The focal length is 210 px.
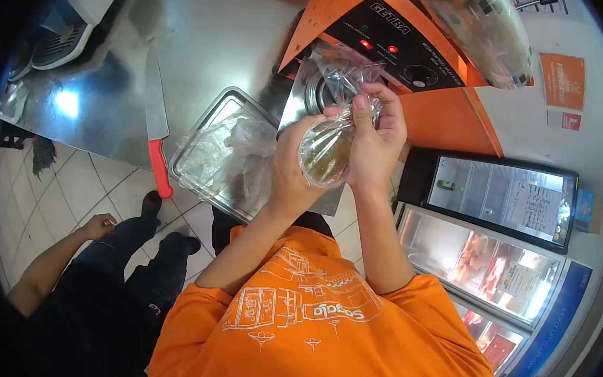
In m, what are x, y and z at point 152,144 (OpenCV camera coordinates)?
(-0.320, -0.094, 0.365)

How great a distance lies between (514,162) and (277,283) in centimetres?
173.6

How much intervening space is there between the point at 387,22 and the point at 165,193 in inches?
19.27

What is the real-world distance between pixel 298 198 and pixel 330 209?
0.313 m

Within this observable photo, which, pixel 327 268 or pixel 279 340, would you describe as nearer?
pixel 279 340

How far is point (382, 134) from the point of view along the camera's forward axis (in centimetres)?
24.0

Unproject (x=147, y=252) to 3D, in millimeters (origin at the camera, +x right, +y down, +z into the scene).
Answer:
(-891, 362, 945)

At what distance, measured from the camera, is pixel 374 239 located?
28.5cm

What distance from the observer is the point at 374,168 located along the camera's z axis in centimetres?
24.1

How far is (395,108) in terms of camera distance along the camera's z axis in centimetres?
22.9

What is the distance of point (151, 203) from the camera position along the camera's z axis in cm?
98.6

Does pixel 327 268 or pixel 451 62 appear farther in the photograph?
pixel 327 268

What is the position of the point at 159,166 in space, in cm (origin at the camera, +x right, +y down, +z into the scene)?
(-30.0, -4.6, 37.4)

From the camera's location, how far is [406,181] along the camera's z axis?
1626 millimetres

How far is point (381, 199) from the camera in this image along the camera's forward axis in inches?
10.00

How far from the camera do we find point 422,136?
1.481 m

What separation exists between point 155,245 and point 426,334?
1.346 metres

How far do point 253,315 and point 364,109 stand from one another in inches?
11.65

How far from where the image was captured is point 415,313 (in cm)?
24.4

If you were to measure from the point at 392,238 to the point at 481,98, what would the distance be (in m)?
0.889
